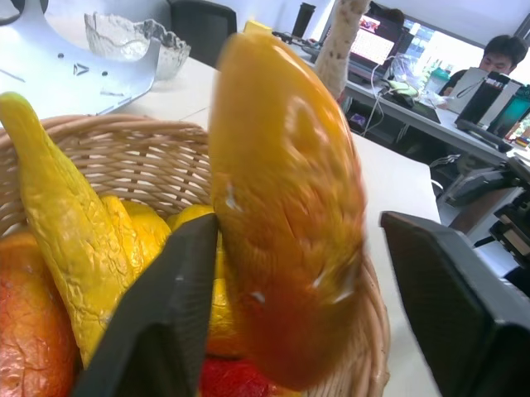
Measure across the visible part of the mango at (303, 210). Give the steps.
True span ≈ 4.0 cm
Edges: (220, 225), (366, 199)
Span in the image = √((366 − 220)² + (225 − 199)²) = 148 px
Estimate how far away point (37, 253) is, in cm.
16.1
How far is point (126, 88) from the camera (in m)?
0.403
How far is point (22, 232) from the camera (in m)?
0.176
